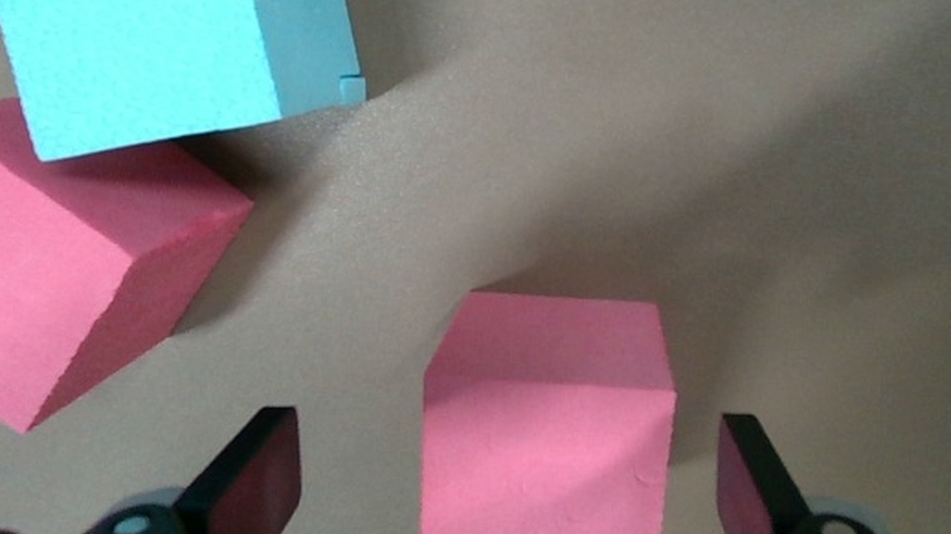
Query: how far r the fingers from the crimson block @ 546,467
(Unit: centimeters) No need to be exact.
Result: 1 centimeter
